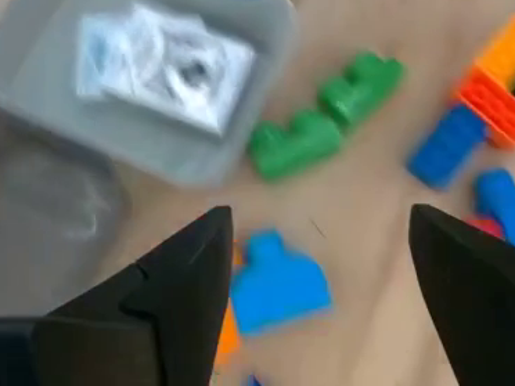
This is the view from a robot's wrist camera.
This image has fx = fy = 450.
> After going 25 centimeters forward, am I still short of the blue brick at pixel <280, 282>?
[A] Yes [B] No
B
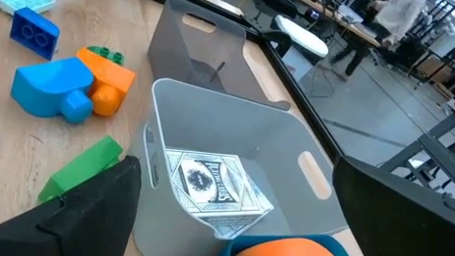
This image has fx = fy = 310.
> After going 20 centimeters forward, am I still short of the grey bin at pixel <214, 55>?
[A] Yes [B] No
A
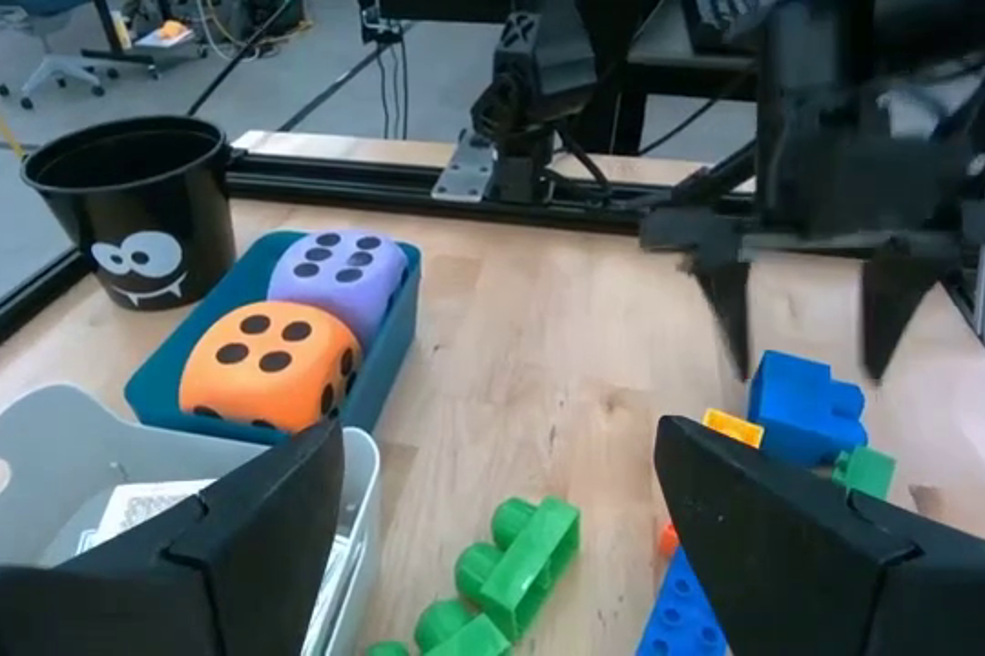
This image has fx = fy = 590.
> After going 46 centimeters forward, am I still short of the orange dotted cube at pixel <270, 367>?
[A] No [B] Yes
A
